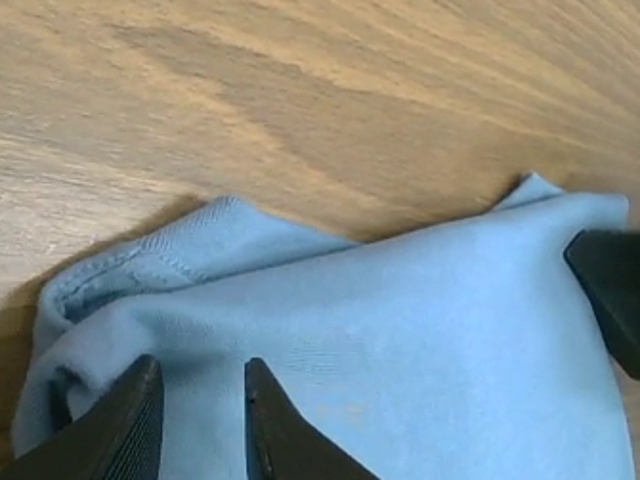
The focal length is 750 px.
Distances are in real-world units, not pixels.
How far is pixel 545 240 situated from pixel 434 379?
0.277 feet

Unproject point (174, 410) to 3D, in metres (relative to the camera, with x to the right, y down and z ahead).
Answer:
(-0.030, 0.035, 0.150)

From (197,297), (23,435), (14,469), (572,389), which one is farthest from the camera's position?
(572,389)

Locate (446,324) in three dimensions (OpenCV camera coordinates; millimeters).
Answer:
(35, 24, 216)

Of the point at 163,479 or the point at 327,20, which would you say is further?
the point at 327,20

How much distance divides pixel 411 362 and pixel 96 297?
0.092 meters

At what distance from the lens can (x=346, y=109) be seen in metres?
0.208

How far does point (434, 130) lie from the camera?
23.7cm

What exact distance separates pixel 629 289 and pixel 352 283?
0.157 metres

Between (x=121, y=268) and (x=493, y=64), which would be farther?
(x=493, y=64)

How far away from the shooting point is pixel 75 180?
147mm

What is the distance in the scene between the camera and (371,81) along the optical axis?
0.215 meters

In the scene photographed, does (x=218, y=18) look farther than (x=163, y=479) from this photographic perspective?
Yes

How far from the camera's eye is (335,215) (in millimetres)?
206

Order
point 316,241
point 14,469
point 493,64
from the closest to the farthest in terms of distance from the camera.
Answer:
1. point 14,469
2. point 316,241
3. point 493,64

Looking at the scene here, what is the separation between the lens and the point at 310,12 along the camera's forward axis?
0.643ft

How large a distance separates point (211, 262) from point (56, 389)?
47 mm

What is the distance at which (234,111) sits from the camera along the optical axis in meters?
0.178

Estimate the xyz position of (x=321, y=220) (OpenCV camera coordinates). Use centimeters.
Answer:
(0.0, -0.5, 20.2)

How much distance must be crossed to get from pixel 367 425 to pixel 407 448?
0.019 m

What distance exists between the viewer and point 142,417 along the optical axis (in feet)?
0.405

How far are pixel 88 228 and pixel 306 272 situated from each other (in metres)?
0.054

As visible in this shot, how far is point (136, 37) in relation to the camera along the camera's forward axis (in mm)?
157
